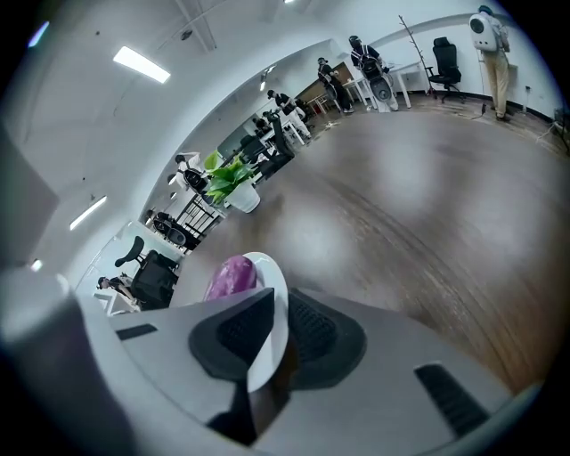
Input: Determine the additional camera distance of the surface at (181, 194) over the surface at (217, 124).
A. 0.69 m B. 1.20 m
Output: A.
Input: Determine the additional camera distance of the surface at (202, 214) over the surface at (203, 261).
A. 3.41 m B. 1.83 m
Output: A.
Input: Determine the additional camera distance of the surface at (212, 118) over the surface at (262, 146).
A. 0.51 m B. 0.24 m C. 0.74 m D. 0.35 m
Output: A.
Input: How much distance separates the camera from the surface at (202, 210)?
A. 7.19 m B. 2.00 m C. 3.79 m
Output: C.
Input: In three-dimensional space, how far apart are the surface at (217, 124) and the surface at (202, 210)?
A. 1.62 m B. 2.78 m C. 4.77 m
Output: B.
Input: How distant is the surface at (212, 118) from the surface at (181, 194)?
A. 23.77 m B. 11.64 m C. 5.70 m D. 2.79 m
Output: D.
